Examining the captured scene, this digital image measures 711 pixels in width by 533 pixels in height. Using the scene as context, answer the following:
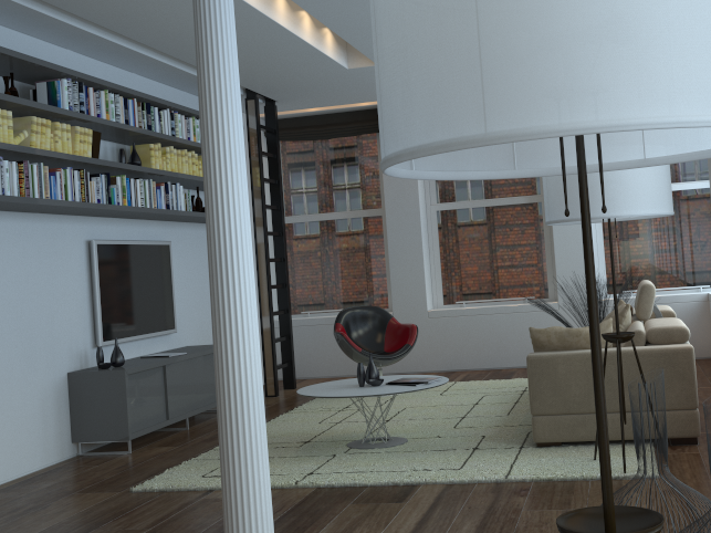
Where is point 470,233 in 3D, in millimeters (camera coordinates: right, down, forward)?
(1291, -366, 10941)

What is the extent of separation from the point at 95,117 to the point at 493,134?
19.8 feet

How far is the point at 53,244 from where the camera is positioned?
712cm

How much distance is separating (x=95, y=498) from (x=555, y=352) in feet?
9.32

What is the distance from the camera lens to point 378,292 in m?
11.2

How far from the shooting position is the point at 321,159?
11426mm

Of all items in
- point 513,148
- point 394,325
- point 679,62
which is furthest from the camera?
point 394,325

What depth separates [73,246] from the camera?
7.37 metres

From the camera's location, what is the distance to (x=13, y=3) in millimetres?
6207

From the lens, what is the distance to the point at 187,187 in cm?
916

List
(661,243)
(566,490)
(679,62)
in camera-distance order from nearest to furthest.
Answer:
(679,62), (566,490), (661,243)

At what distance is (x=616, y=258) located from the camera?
34.5 feet

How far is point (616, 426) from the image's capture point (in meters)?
5.85

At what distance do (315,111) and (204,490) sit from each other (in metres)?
6.18

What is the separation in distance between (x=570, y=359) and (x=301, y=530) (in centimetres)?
213

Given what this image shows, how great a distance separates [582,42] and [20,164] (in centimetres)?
542

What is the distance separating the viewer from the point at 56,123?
6.65 meters

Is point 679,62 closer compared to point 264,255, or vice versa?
point 679,62

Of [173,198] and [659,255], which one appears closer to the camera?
[173,198]

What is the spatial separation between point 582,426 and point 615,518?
4307mm

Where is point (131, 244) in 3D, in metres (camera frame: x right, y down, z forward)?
(-1.82, -0.18, 8.09)

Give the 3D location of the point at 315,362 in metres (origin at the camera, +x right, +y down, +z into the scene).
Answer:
(-0.44, 1.07, 11.10)

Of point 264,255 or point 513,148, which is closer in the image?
point 513,148
